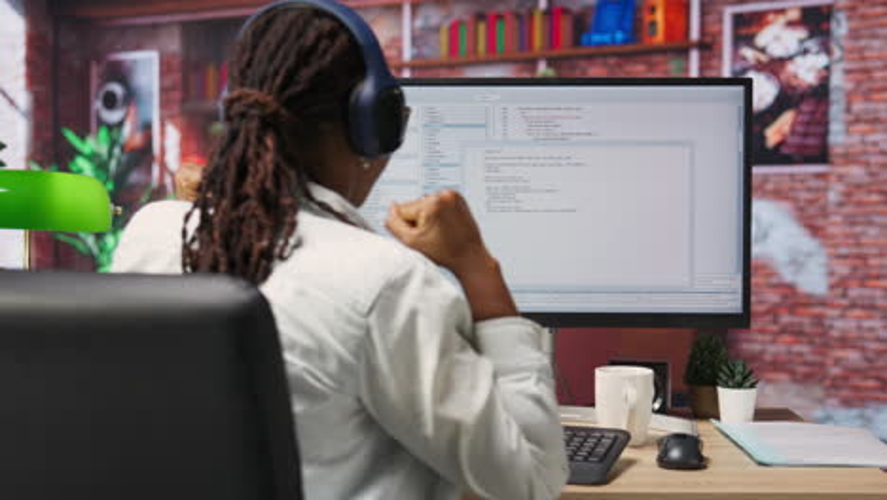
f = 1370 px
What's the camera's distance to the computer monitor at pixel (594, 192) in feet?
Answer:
Roughly 6.5 feet
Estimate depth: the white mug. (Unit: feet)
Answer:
Roughly 6.0 feet
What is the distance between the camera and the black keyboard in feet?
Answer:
Roughly 5.5 feet
